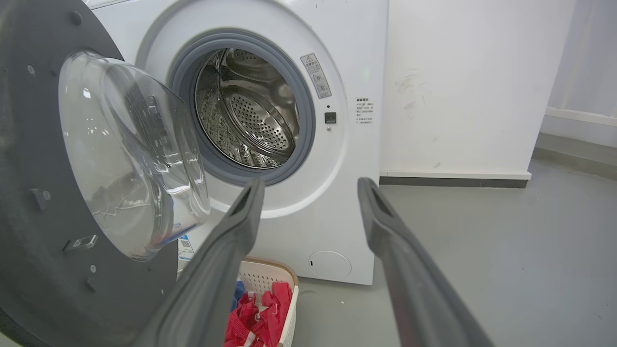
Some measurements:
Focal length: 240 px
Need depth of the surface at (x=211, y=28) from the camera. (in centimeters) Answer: 44.1 cm
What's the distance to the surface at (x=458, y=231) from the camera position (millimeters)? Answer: 815 mm
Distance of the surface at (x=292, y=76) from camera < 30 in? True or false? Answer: true
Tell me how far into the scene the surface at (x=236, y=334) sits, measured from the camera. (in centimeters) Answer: 48.4 cm
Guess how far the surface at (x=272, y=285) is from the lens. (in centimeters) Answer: 59.9 cm
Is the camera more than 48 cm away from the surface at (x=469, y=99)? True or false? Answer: true
